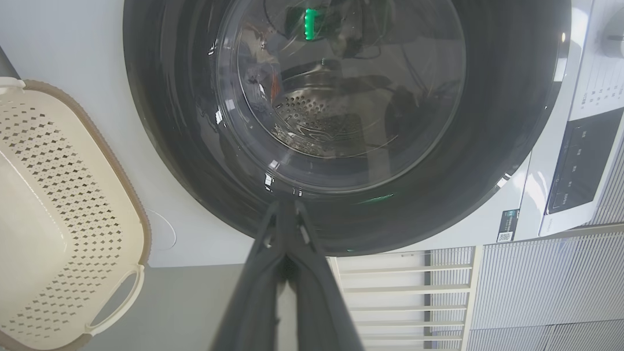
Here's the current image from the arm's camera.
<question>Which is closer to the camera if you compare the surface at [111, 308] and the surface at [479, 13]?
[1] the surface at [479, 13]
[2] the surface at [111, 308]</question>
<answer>1</answer>
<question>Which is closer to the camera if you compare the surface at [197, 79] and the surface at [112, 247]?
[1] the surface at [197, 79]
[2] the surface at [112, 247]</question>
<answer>1</answer>
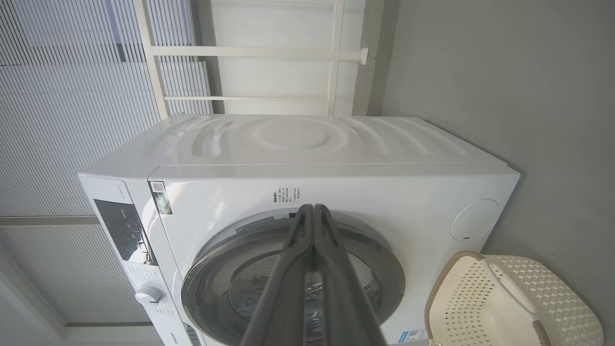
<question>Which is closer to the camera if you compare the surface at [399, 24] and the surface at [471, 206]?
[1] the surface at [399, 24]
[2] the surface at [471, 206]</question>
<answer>2</answer>
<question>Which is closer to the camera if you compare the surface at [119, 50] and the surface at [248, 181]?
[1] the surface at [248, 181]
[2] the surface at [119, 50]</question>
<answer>1</answer>
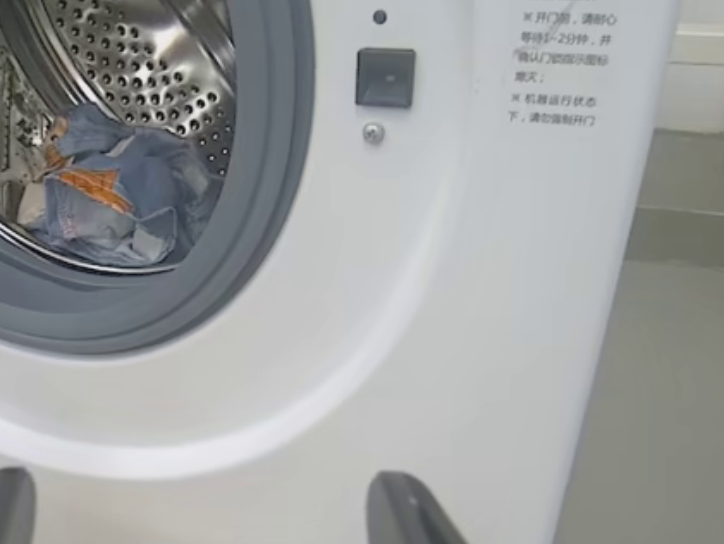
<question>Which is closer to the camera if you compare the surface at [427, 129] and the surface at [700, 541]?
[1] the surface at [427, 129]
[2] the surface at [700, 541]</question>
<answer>1</answer>
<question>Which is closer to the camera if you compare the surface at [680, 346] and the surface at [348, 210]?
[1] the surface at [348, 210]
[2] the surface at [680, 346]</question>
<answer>1</answer>
